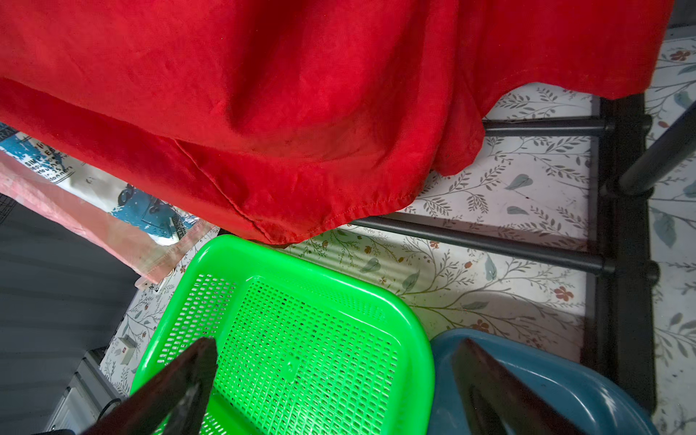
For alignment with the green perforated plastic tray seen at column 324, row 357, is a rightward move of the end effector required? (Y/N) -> N
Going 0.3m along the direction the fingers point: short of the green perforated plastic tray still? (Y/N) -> N
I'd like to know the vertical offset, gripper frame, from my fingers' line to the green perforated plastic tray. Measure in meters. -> down by 0.229m
